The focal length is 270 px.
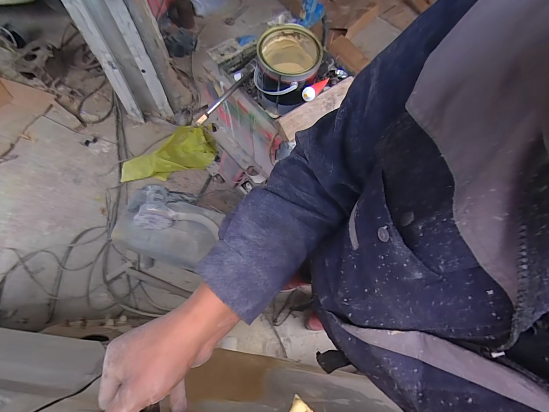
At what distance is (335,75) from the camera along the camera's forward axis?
2.772 feet

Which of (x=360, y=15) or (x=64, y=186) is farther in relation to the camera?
(x=360, y=15)

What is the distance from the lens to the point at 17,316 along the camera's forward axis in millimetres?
1345

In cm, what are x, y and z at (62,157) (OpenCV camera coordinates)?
(-134.1, -30.6, 173.1)

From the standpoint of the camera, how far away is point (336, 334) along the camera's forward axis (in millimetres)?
345

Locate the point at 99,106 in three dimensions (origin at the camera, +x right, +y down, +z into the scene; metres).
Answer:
(-1.249, -0.712, 1.956)

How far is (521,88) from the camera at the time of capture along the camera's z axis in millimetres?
168

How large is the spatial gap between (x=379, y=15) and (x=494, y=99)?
271.0cm

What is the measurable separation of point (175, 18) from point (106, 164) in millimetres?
1445

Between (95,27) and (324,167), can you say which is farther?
(95,27)

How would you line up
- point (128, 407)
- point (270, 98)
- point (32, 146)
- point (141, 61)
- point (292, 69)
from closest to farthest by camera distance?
point (128, 407) → point (270, 98) → point (292, 69) → point (141, 61) → point (32, 146)

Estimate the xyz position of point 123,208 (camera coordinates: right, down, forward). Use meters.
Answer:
(-0.874, 0.012, 1.586)

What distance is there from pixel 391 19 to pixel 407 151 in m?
2.728

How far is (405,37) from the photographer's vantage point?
0.251 m

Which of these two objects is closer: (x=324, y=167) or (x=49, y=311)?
(x=324, y=167)

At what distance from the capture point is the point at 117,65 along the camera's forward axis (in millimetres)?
1511

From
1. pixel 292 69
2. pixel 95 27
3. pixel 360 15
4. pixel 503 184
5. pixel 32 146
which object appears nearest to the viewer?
pixel 503 184

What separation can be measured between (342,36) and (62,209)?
2263 mm

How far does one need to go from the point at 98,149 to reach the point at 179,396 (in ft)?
6.163

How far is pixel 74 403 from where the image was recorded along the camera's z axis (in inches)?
14.84

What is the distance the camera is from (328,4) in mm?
2116

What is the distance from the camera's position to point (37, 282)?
140.6 cm

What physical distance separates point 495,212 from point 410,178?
0.263 feet
